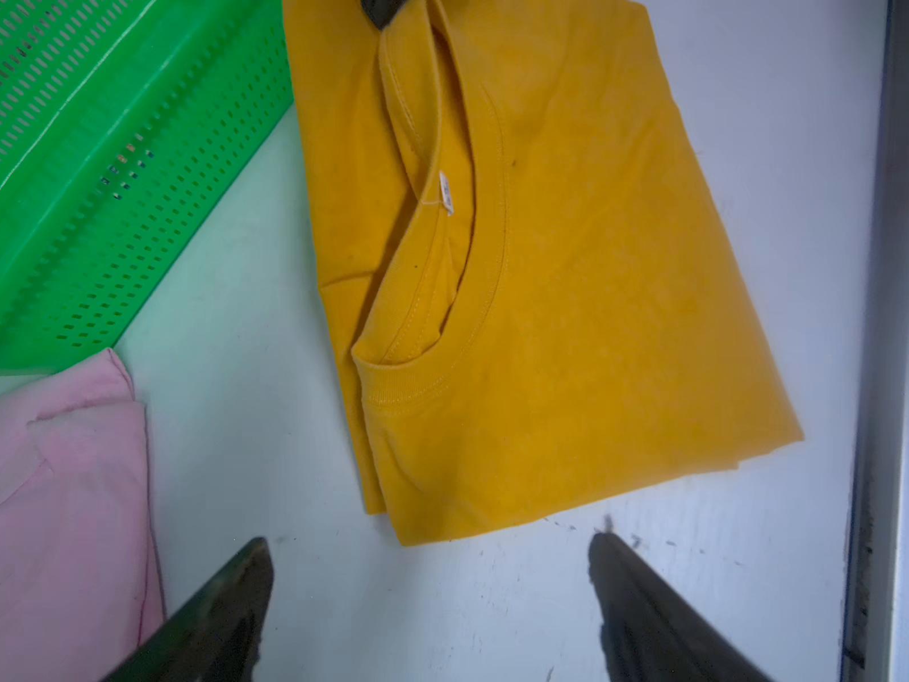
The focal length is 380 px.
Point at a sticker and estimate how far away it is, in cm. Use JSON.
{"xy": [447, 200], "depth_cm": 17.0}
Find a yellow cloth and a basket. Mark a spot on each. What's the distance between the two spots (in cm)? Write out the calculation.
Yellow cloth: at (557, 367), depth: about 19.8 cm
Basket: at (84, 119), depth: about 19.2 cm
Gap in the image plane: about 26.8 cm
Depth gap = 19.8 - 19.2 = 0.6 cm
Total distance = sqrt(gap in the image plane^2 + depth gap^2) = sqrt(26.8^2 + 0.6^2) = 26.8 cm
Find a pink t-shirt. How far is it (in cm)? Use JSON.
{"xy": [30, 595], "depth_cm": 22.6}
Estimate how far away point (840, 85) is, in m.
0.225
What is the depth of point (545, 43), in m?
0.214
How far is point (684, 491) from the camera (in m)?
0.191
